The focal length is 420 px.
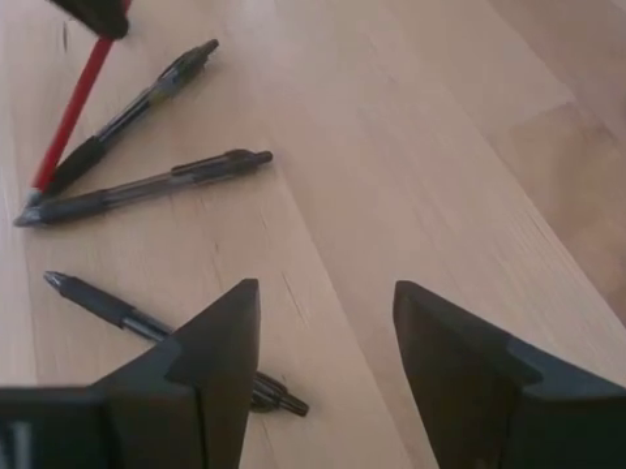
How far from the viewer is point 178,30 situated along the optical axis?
262mm

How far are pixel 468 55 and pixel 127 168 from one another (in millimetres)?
189

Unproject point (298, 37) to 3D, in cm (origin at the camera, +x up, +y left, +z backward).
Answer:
(11.4, 0.9, -24.4)

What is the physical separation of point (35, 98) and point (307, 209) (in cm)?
19.8

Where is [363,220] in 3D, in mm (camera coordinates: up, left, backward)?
(6, -22, -191)

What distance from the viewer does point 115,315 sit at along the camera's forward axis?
183 millimetres

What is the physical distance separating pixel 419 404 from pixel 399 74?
17.7cm

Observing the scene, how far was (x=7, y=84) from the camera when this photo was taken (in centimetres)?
26.9

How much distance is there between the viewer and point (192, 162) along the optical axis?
0.719 ft

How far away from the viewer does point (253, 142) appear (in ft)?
0.716

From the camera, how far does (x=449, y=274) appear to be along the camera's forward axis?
0.176m

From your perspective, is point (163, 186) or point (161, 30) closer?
point (163, 186)

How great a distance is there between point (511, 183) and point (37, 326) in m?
0.228

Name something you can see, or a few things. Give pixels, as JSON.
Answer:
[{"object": "pen", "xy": [158, 331]}]

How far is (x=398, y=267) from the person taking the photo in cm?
18.0

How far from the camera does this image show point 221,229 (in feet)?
0.657

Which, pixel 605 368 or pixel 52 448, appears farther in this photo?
pixel 605 368

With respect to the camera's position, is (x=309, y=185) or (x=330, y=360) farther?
(x=309, y=185)
